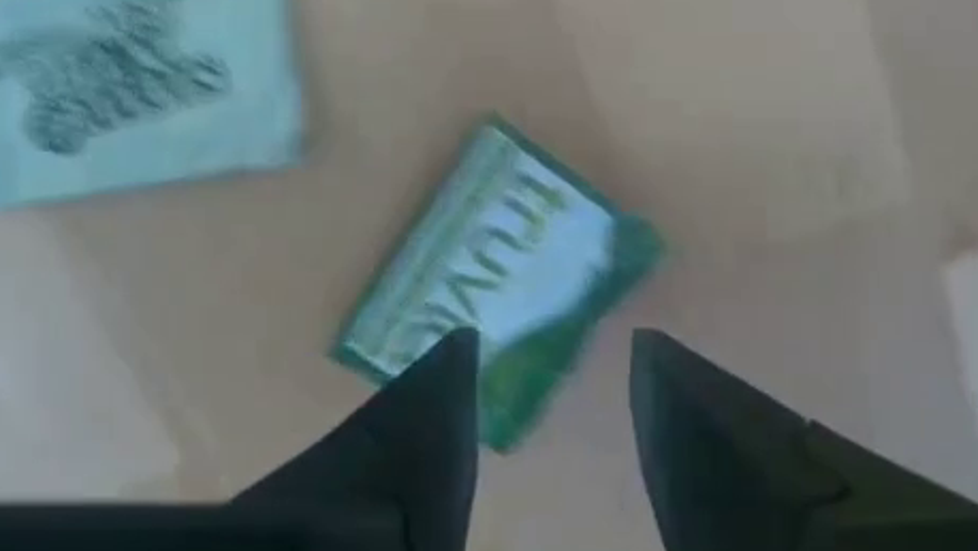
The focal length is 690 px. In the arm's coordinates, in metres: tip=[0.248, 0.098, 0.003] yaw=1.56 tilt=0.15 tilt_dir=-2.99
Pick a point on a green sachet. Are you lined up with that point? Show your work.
Green sachet: at (519, 259)
Going straight down, the gripper lands at: (554, 335)
Gap right in the image: about -0.006 m
Gap up in the image: about 0.014 m
Image right, in the arm's axes = (cos(yaw), sin(yaw)) = (cos(1.56), sin(1.56)) = (0.011, 1.000)
Image up, in the arm's axes = (-sin(yaw), cos(yaw)) = (-1.000, 0.011)
Move = gap right * image right + gap up * image up = -0.006 * (0.011, 1.000) + 0.014 * (-1.000, 0.011) = (-0.014, -0.006) m
Target = tip + move = (0.248, 0.098) + (-0.014, -0.006) = (0.234, 0.092) m
Length of the move = sqrt((-0.014)^2 + (-0.006)^2) = 0.015 m
Lined up (within 0.02 m)? 0.015 < 0.02, so yes
